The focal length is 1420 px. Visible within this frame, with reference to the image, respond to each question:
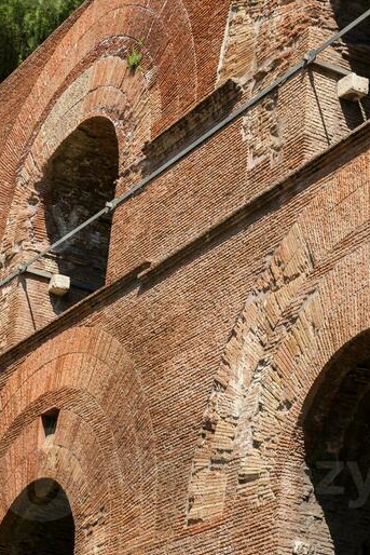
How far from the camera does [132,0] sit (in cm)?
1245

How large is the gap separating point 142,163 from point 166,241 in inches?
42.1

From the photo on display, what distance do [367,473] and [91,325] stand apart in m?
3.32

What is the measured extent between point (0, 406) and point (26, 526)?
114 cm

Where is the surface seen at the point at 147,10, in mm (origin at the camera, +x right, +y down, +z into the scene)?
(-324, -2284, 12085)

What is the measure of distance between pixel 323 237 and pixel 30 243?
5216mm

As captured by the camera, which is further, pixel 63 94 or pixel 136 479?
pixel 63 94

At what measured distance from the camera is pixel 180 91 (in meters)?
11.0

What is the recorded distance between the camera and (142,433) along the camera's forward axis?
9.74 m

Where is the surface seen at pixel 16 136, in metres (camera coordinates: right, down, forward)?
(-1.65, -1.39, 13.99)

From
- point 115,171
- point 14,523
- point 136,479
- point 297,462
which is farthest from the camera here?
point 115,171

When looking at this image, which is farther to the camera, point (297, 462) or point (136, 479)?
point (136, 479)

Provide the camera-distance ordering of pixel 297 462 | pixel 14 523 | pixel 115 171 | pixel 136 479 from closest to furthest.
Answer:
pixel 297 462, pixel 136 479, pixel 14 523, pixel 115 171

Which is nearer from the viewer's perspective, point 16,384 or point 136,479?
point 136,479

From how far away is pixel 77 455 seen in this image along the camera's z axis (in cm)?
1053

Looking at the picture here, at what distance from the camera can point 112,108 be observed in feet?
40.0

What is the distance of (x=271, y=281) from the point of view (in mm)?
8873

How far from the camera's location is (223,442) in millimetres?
8783

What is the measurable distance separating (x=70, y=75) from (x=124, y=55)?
115 cm

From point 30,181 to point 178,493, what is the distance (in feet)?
17.0

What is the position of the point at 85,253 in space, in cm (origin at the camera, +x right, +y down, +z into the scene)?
(-92, -23, 1323)

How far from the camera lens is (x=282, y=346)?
28.1 ft

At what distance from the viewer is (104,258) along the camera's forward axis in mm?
13317
